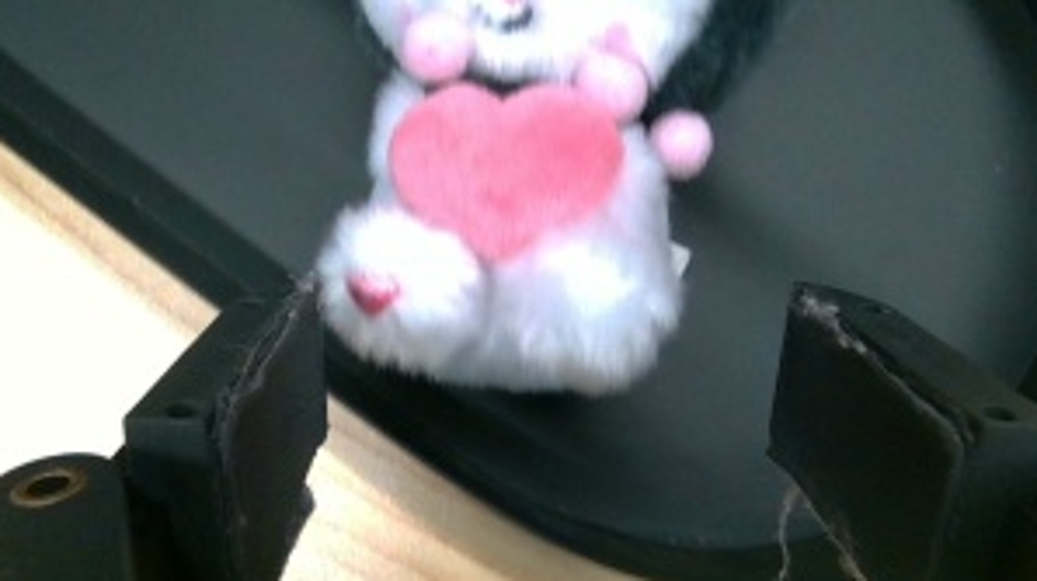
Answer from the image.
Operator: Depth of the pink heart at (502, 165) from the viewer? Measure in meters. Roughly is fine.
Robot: 0.10m or so.
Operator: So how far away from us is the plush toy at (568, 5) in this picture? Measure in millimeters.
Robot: Roughly 108mm from the viewpoint.
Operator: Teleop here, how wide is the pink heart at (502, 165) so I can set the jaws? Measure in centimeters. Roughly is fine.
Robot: Close to 3cm.
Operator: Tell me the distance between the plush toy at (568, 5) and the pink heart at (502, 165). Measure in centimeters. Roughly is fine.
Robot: Around 3cm, point to point.
